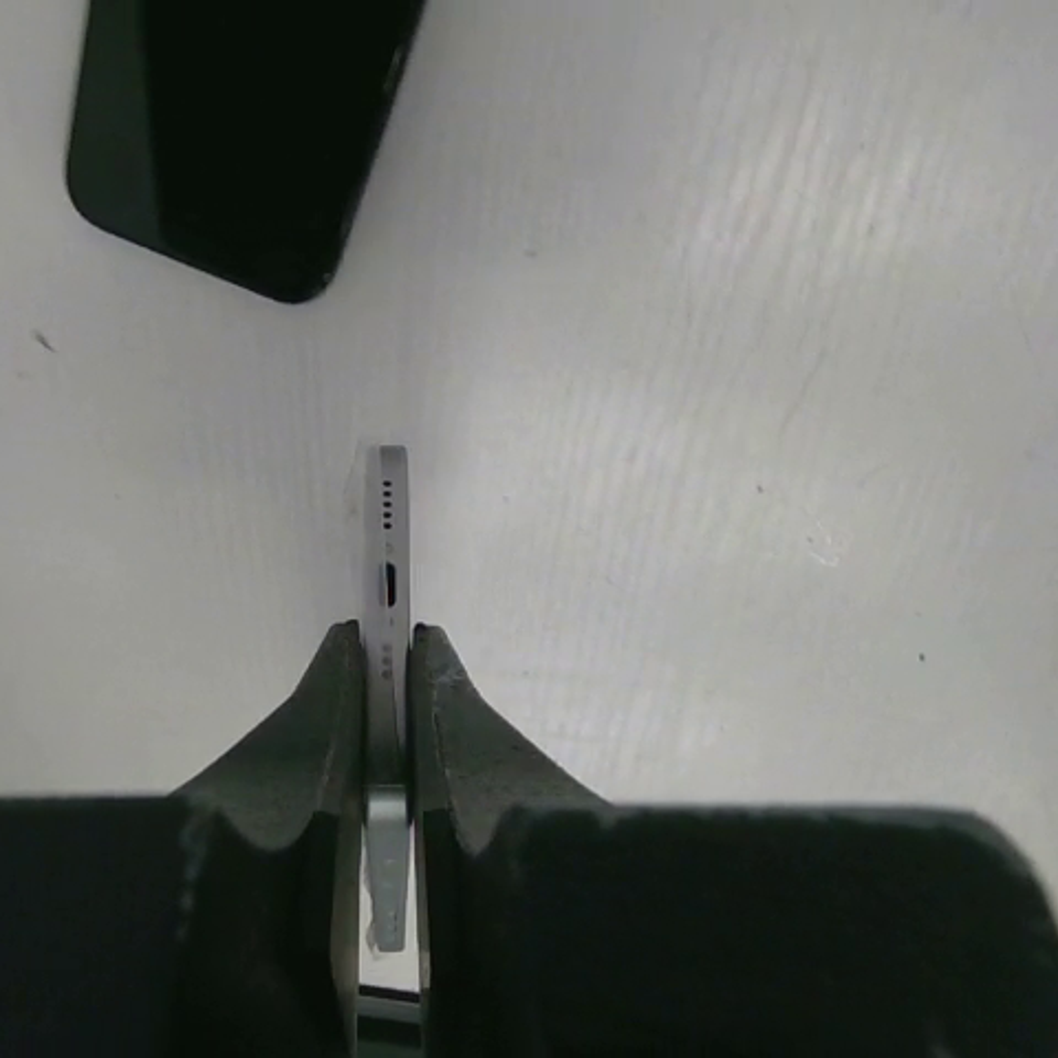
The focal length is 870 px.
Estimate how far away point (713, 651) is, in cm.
26.7
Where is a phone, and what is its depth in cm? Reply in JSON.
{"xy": [228, 115], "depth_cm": 20.3}
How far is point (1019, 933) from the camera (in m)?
0.031
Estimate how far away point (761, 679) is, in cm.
27.0
